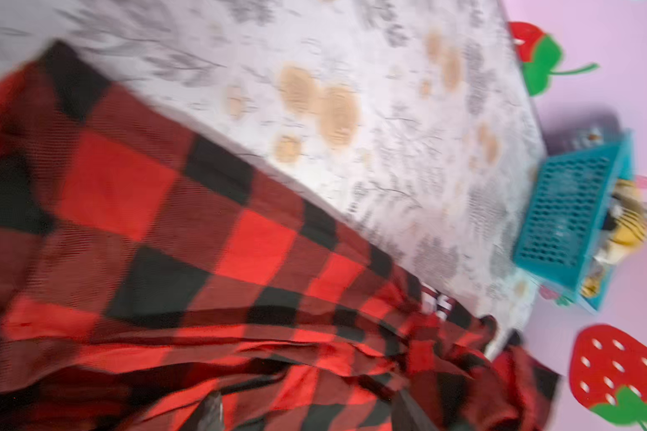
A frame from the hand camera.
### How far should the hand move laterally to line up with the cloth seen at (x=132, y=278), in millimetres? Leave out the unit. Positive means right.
-94

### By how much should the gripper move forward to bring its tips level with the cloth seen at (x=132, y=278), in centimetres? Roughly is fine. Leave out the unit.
7

